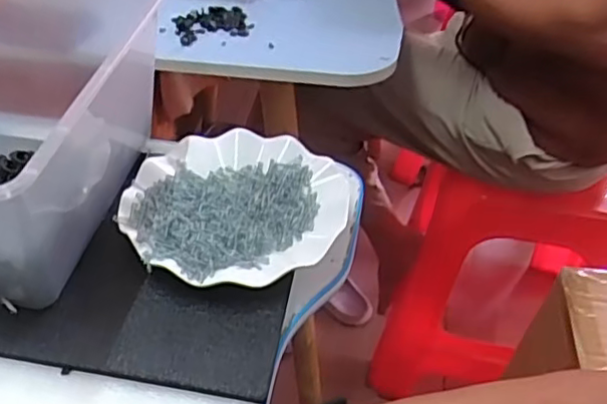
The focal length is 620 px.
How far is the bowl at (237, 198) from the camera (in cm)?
51.8
